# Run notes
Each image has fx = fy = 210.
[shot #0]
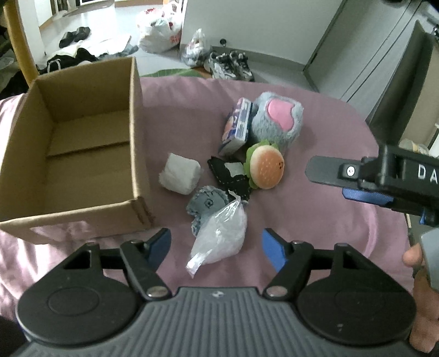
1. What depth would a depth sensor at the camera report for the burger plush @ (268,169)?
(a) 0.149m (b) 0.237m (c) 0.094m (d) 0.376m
b
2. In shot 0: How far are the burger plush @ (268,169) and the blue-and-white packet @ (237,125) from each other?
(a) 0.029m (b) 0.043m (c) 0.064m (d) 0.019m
c
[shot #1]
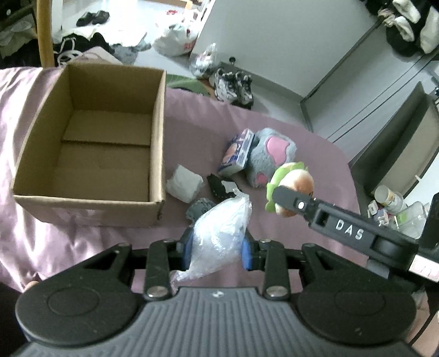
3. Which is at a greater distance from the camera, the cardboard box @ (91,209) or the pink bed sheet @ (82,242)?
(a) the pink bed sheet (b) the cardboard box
a
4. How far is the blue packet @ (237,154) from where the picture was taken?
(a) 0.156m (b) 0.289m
b
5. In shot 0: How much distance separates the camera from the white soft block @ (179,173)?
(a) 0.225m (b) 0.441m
a
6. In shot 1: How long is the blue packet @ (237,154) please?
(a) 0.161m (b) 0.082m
b
